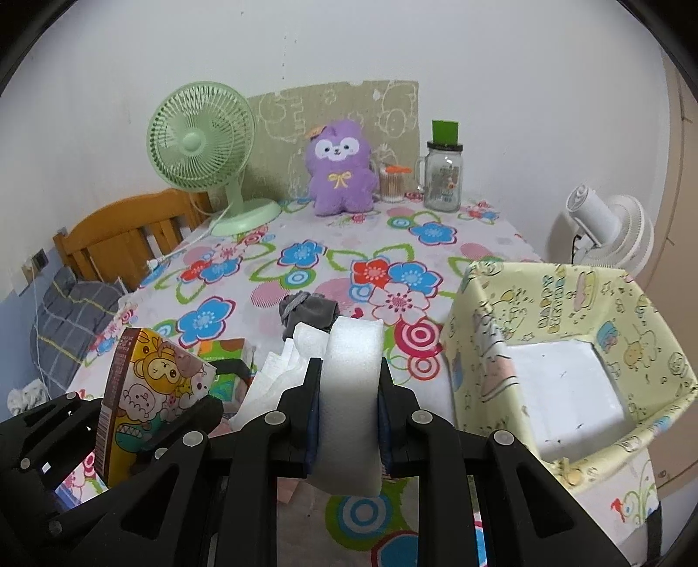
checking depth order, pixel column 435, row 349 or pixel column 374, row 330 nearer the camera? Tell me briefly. Pixel column 374, row 330, by the look of it.
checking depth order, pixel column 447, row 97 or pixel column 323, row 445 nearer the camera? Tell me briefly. Pixel column 323, row 445, by the look of it.
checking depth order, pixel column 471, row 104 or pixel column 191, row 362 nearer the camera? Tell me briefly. Pixel column 191, row 362, by the look of it.
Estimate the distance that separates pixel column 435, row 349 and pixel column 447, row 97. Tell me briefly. Around 57.0 centimetres.
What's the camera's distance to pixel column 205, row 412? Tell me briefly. 10.6 centimetres, roughly.
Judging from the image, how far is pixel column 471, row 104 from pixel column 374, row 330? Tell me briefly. It comes to 64.8 centimetres.
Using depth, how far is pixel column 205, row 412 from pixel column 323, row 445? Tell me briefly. Looks like 6.0 centimetres.
